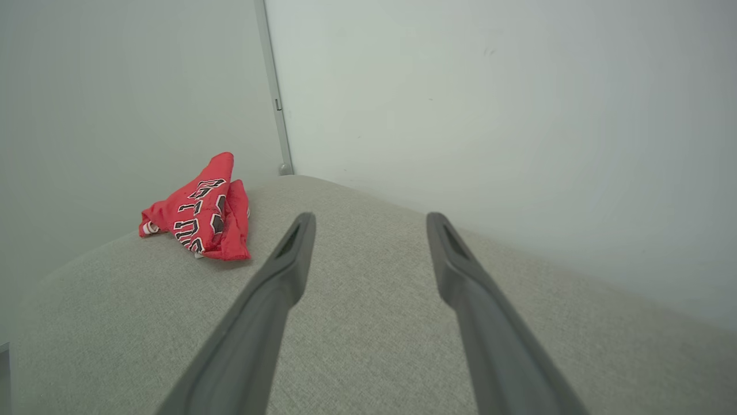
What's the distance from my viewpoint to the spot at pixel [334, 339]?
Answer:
roughly 0.263 metres
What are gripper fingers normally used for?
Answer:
Grasping and picking up objects
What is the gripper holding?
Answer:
Nothing
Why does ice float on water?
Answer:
Ice floats because it is less dense than liquid water.
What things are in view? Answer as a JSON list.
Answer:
["crumpled red cloth with lettering", "two gripper fingers", "grey textured surface", "pale walls"]
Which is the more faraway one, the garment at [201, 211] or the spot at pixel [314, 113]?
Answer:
the spot at pixel [314, 113]
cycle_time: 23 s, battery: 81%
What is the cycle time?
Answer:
The cycle time is 23 seconds.
